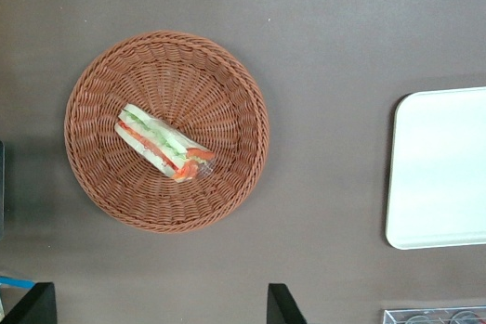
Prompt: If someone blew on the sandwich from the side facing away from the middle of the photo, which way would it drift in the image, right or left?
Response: right

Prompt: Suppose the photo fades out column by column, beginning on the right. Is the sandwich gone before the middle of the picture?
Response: no

